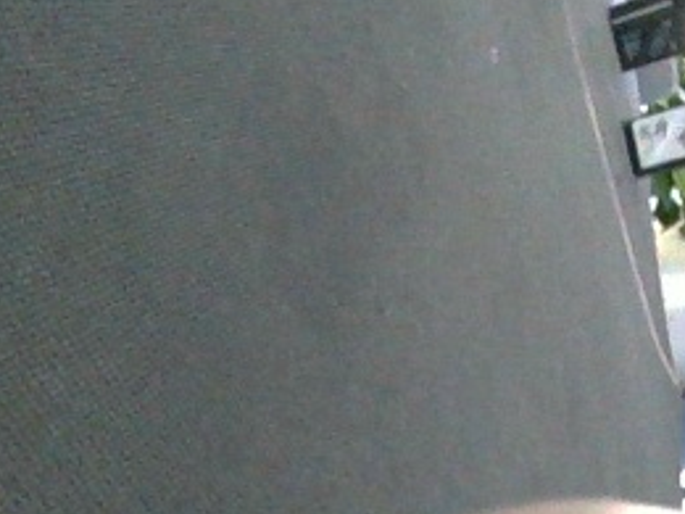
1. Work out how much farther the point at <356, 188> lies from the camera than the point at <191, 27> does. In cm, please. Just the number.
9
2. Compute the depth of the point at <317, 362> in camera coordinates. In cm, please. Just the number.
29
3. Could you estimate how far the point at <356, 391> is from the camera? In cm, please. Just the number.
31
4. Find the distance between the point at <146, 417> and the camera. In cm, please. Just the number.
20
5. Taking the point at <82, 362> as the closer one, how much farther is the point at <449, 478>? In cm, please. Just the number.
19
6. distance the point at <356, 391> and the point at <449, 478>
In cm, please. Just the number.
9
